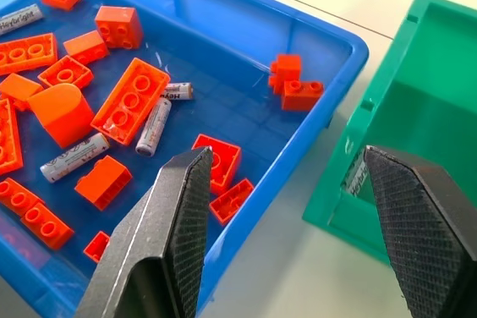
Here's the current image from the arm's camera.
**Question:** Which of the two gets the smaller horizontal pixel coordinate, the silvery battery @ (180, 91) or the rounded orange block @ (62, 109)?
(A) the rounded orange block (B) the silvery battery
**Answer:** A

**Question:** To put a marker next to the rounded orange block @ (62, 109) on the side farthest from the silvery battery @ (180, 91), should it go on the right or left of the rounded orange block @ (62, 109) in the photo?
(A) left (B) right
**Answer:** A

